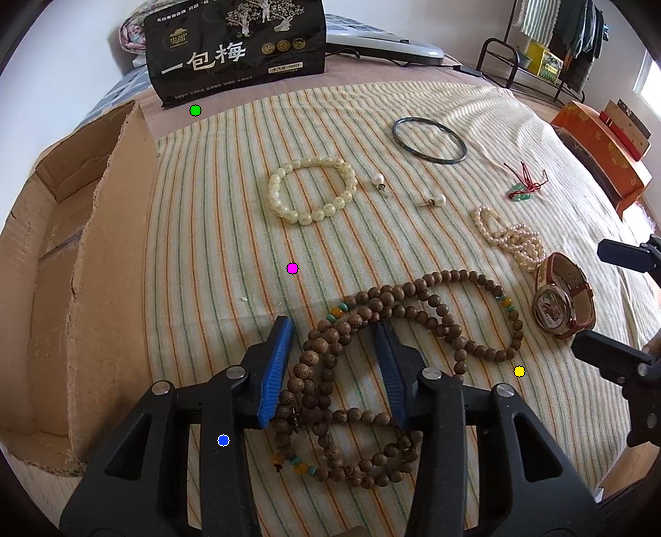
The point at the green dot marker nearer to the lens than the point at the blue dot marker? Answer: Nope.
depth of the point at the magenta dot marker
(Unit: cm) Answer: Around 13.1 cm.
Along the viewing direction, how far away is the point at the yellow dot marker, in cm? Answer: Around 10.4 cm.
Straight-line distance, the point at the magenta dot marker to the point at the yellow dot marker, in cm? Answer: Around 14.1 cm.
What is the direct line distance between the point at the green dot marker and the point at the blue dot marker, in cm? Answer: Around 31.7 cm.
